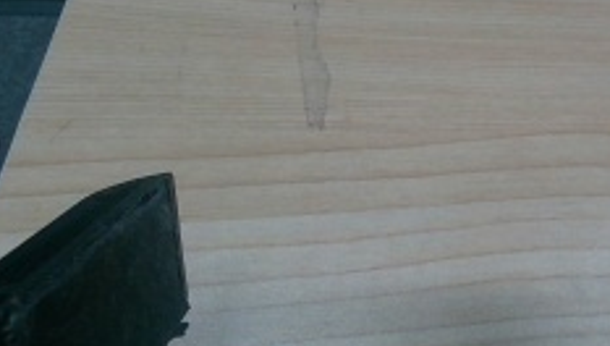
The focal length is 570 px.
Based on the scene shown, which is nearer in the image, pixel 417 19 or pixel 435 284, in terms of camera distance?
pixel 435 284

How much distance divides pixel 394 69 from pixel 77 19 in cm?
10.5

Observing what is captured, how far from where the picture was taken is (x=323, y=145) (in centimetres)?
16.2

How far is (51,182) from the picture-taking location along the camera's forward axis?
0.155 metres

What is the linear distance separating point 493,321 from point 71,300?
0.092 metres

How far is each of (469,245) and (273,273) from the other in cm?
4.9

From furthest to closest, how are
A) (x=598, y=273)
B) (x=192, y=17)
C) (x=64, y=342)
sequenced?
(x=192, y=17)
(x=598, y=273)
(x=64, y=342)

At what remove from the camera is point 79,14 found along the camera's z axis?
7.91 inches

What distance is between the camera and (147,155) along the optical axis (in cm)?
16.0

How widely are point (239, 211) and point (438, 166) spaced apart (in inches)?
2.18

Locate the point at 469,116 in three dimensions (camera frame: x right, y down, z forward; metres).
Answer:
(0.051, -0.017, 0.169)

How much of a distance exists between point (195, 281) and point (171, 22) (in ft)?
0.329

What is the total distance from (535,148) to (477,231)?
37 millimetres

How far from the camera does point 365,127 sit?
6.56 inches

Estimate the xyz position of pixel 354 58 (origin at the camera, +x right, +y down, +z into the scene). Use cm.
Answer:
(1.7, -3.8, 18.7)

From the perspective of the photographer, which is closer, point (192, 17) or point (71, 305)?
point (71, 305)

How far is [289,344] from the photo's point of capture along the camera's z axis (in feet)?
0.408

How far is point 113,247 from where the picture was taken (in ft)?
0.252

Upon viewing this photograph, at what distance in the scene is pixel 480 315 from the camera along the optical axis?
0.127m

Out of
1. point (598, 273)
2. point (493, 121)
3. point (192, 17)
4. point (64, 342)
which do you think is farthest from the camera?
point (192, 17)

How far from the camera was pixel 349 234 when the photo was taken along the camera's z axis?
14.2 cm

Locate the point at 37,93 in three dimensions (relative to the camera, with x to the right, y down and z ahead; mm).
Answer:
(-75, -23, 176)
